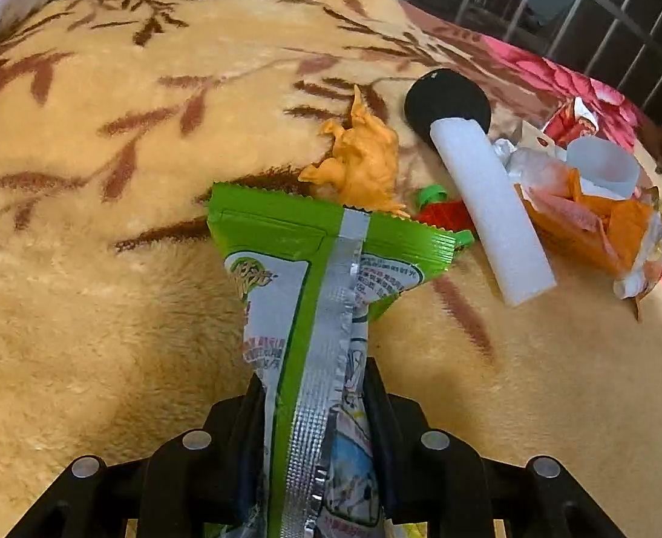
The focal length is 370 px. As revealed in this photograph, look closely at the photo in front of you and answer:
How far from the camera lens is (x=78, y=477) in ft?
0.19

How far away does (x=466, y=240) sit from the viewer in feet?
0.60

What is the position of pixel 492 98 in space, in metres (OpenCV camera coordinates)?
(0.180, -0.190, 0.358)

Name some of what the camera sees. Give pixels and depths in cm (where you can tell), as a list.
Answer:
- green snack wrapper (322, 313): 8.6 cm
- tan blanket (43, 283): 11.0 cm
- clear plastic cup (603, 171)

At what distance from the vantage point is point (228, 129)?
7.89 inches

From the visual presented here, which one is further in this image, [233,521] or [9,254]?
[9,254]

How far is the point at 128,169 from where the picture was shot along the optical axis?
6.69 inches

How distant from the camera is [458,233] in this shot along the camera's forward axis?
0.18 m

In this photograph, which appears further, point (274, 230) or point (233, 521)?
point (274, 230)

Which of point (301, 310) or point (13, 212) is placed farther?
point (13, 212)

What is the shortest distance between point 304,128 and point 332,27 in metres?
0.23

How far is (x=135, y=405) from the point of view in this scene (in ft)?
0.31

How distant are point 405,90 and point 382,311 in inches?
9.94

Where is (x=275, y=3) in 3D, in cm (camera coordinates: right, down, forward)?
(-6.4, -32.1, 36.3)

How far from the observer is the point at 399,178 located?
222 mm

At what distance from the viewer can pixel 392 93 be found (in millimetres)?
283

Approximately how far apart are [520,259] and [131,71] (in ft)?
0.91

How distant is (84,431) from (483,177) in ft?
0.71
